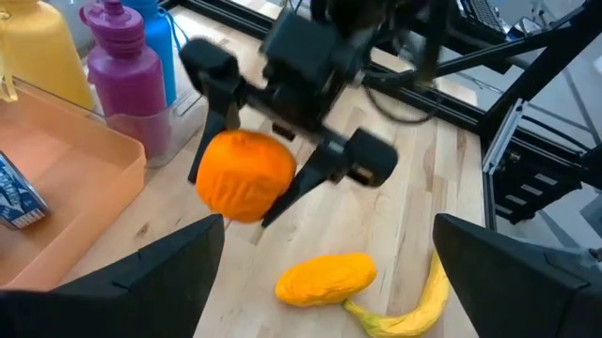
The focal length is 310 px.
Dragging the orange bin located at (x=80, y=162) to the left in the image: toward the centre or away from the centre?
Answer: Away from the centre
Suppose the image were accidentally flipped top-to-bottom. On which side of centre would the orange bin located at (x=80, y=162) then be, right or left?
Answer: Left
